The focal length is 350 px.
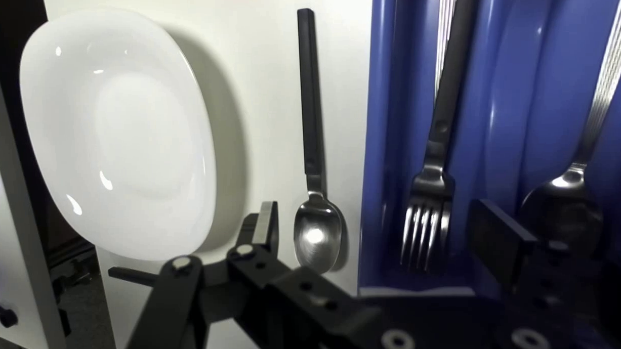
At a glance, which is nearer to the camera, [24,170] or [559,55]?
[559,55]

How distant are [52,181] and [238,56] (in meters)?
0.232

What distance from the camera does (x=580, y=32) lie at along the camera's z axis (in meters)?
0.180

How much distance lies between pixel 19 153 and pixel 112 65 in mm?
234

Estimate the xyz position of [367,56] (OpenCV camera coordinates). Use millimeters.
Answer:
(37, -77, 226)

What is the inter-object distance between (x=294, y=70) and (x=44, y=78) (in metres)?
0.235

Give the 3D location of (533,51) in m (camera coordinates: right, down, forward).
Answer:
(0.118, -0.065, 0.185)

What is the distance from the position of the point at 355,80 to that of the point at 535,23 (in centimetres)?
10.2

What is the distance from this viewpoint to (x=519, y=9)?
17.4cm

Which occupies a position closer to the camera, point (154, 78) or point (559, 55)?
point (559, 55)

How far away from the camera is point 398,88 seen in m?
0.199

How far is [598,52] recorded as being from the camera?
179mm

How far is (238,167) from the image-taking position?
289mm

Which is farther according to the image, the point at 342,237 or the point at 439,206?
the point at 342,237

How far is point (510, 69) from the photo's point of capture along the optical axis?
0.192 meters

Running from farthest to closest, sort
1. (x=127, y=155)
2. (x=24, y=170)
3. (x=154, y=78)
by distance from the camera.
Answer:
1. (x=24, y=170)
2. (x=127, y=155)
3. (x=154, y=78)

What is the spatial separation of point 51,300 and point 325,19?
512mm

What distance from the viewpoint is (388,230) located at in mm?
223

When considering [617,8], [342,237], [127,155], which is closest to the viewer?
[617,8]

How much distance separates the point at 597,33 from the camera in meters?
0.178

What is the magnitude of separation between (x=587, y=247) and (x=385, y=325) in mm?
181

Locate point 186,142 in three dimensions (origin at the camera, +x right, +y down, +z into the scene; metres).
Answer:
(-0.108, -0.027, 0.299)

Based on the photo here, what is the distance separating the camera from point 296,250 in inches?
10.65
